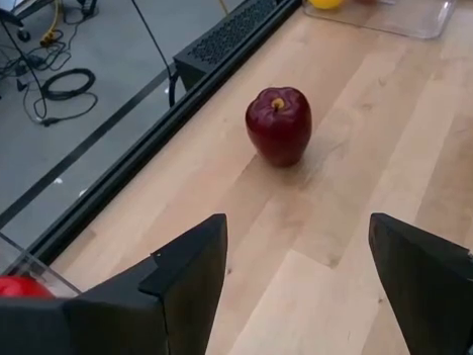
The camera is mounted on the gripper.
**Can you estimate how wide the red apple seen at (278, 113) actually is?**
65 millimeters

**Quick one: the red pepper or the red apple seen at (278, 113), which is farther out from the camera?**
the red apple

